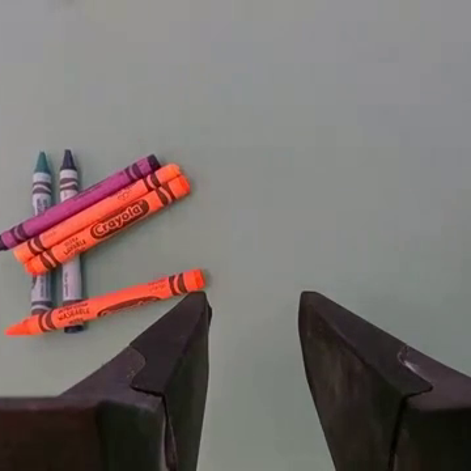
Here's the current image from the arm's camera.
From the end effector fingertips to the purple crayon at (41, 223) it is thirteen centimetres.
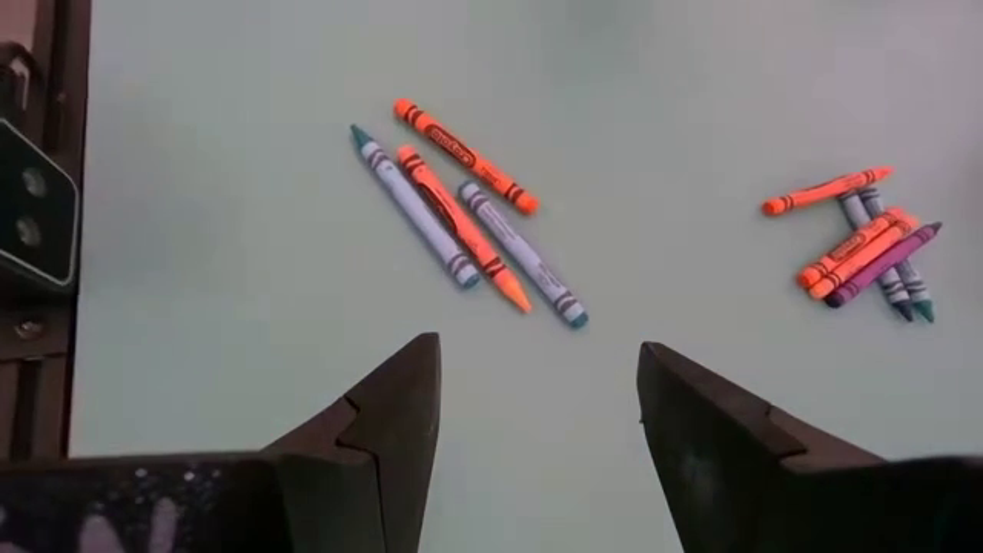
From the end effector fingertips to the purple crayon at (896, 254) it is twenty-seven centimetres.
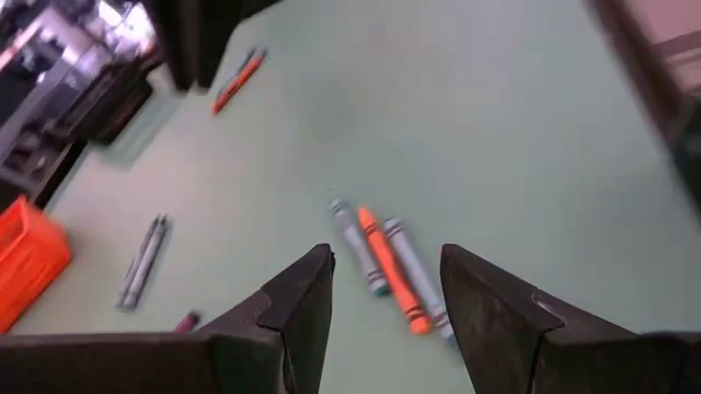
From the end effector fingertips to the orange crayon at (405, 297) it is nine centimetres.
